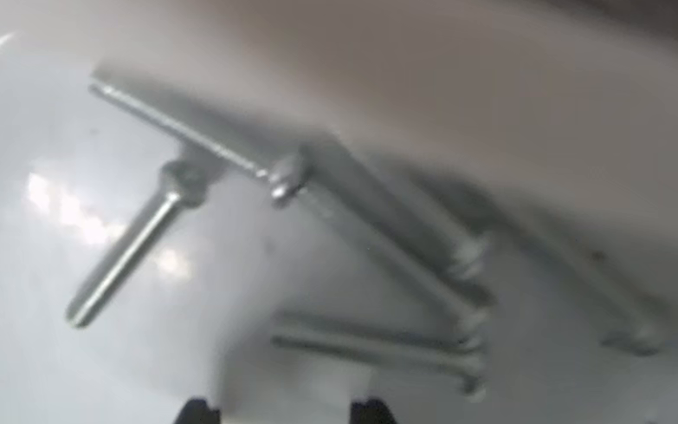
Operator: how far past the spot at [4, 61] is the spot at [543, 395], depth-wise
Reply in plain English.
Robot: 2.4cm.
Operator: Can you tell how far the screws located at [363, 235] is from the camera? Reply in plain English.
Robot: 9.2cm from the camera.
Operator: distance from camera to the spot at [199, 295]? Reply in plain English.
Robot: I'd estimate 9.7cm.
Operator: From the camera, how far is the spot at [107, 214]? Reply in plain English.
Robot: The spot at [107, 214] sits about 9.0cm away.
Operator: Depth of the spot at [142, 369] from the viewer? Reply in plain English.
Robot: Its depth is about 10.2cm.
